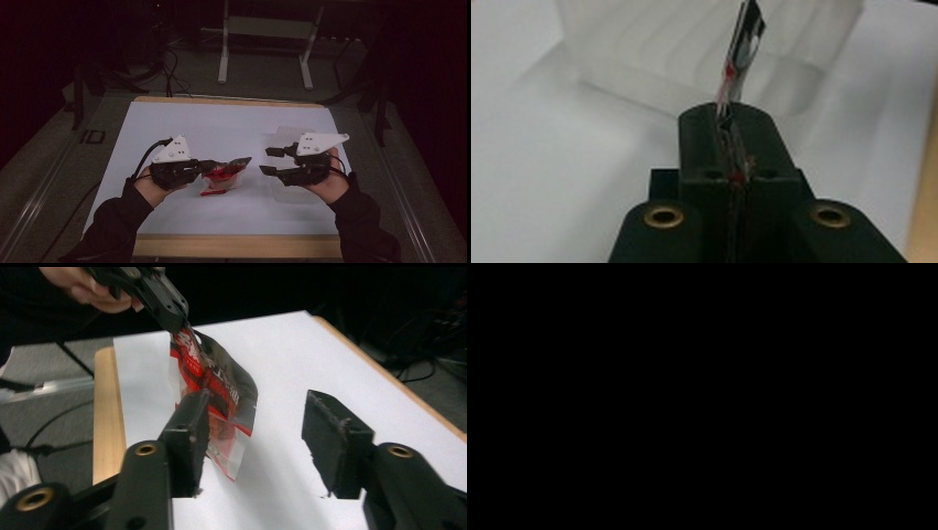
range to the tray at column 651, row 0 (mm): 413
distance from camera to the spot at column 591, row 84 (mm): 420
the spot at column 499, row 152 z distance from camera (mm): 374
